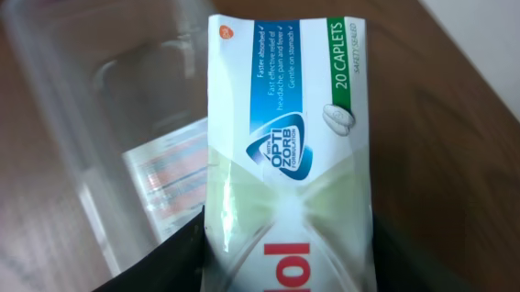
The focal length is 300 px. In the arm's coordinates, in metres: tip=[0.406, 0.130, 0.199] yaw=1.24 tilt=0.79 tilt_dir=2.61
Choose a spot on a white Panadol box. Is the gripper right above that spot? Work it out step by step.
White Panadol box: at (290, 229)
Spot straight below the gripper: (290, 234)
Gap right in the picture ≈ -0.004 m
Gap up in the picture ≈ 0.002 m
Picture right, in the arm's axes = (cos(yaw), sin(yaw)) = (cos(1.24), sin(1.24)) = (0.325, 0.946)
Picture up, in the arm's axes = (-sin(yaw), cos(yaw)) = (-0.946, 0.325)
Move = gap right × picture right + gap up × picture up = -0.004 × (0.325, 0.946) + 0.002 × (-0.946, 0.325) = (-0.003, -0.003) m
New position = tip + move = (0.406, 0.130) + (-0.003, -0.003) = (0.403, 0.127) m
Length of the move = √((-0.003)² + (-0.003)²) = 0.004 m
Lined up (within 0.02 m)? 0.004 < 0.02, so yes
